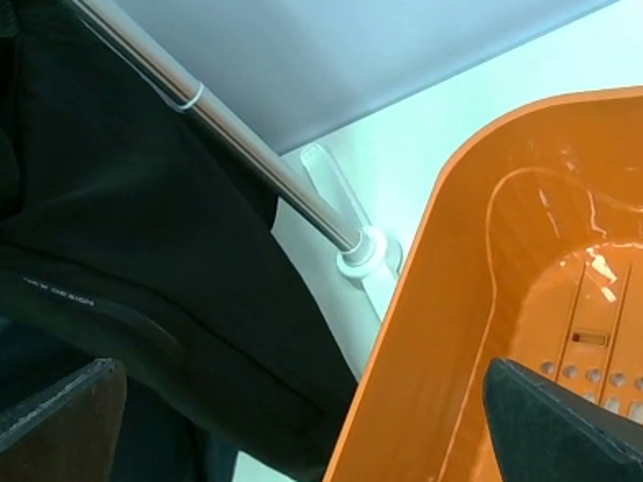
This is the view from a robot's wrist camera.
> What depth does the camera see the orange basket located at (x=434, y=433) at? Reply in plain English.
41.7 cm from the camera.
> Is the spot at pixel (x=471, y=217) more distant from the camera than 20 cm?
yes
